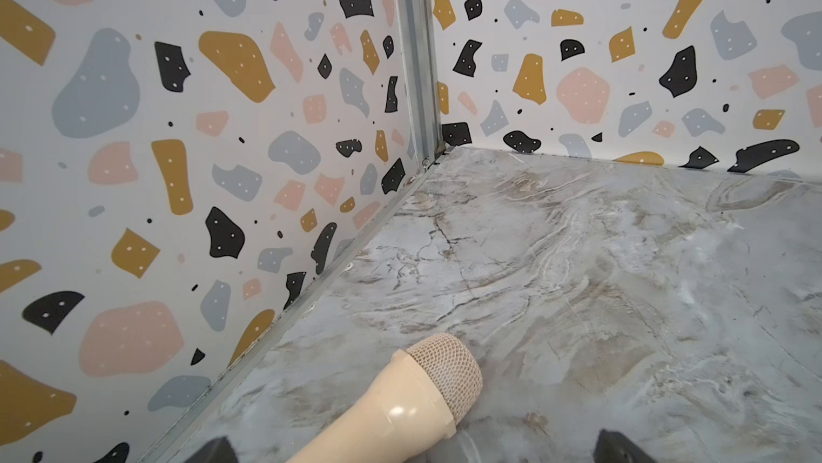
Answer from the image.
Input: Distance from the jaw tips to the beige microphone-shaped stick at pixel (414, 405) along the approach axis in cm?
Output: 6.1
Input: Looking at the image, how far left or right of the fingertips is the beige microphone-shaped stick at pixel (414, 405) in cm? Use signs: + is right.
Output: -0.2
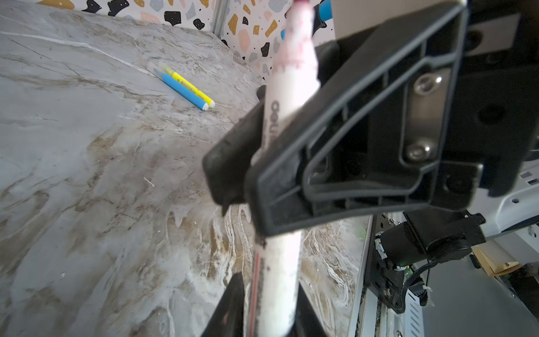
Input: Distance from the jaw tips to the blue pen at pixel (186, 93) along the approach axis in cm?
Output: 33.3
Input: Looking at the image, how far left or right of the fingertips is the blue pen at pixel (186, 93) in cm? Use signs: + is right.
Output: -15.6
